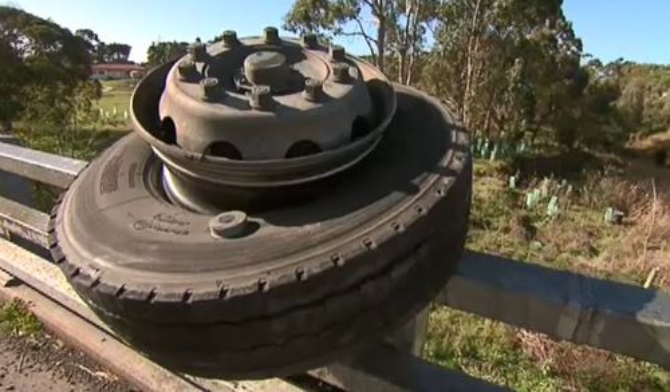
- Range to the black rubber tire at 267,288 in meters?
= 1.97
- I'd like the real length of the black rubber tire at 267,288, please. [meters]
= 0.93
